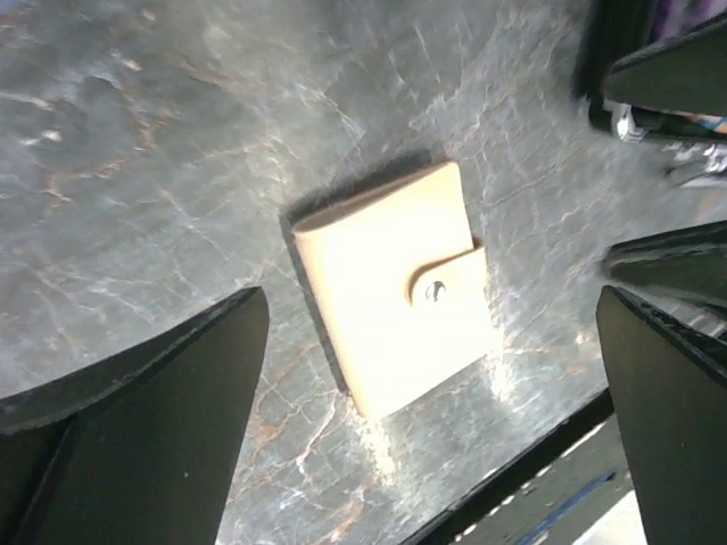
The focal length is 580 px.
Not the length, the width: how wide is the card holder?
Around 7.9 cm across.
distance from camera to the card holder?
Estimated at 23.9 cm.
